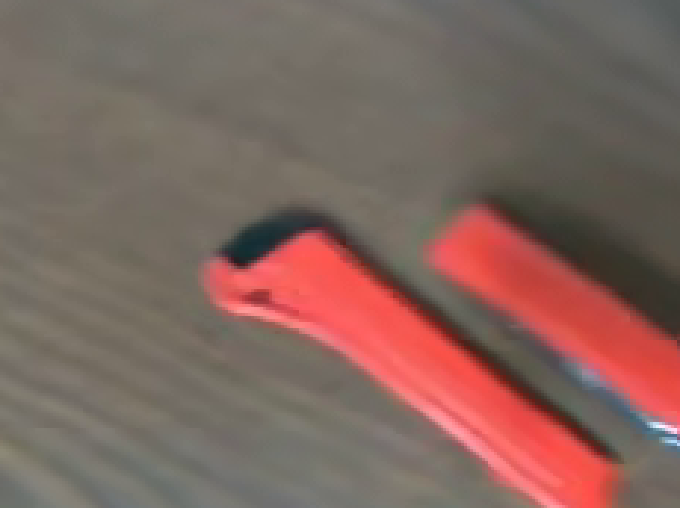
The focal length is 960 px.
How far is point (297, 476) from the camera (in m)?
0.315
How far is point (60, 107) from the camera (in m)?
0.336
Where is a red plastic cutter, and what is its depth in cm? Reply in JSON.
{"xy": [285, 279], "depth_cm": 31.1}
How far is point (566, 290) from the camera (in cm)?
28.5
